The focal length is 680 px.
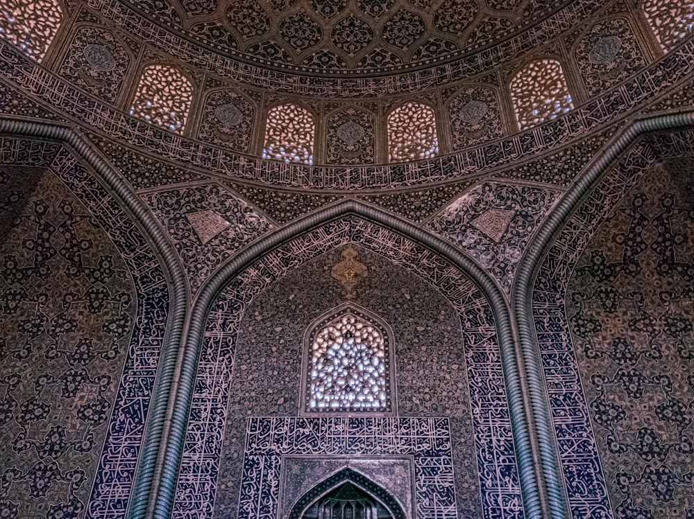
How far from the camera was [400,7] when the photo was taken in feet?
32.4

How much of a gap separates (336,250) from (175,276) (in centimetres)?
204

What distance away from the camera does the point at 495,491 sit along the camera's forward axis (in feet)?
22.4

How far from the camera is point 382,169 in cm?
914

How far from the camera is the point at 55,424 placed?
7332mm

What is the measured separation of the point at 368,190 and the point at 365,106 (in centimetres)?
152

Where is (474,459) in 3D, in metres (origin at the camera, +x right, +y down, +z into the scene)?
(1.32, 2.09, 7.11)

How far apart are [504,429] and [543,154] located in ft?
11.3

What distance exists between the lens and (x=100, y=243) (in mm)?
8320

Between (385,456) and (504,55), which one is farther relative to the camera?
(504,55)

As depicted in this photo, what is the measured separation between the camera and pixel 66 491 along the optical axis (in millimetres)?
6875

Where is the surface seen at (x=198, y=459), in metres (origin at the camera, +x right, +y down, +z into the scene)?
(-1.55, 2.09, 7.11)

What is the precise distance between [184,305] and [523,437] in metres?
4.09

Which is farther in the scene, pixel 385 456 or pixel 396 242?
pixel 396 242

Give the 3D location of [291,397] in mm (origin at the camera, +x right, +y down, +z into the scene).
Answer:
(-626, 1568, 7766)

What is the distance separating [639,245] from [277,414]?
470 centimetres

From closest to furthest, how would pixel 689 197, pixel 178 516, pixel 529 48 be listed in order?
pixel 178 516 → pixel 689 197 → pixel 529 48

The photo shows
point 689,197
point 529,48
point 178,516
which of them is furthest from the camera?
point 529,48

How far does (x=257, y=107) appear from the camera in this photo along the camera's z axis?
9.56 meters

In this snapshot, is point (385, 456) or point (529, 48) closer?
point (385, 456)

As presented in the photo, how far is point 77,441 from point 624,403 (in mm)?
5863

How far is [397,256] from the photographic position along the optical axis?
8.73 meters

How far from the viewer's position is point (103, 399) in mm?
7500
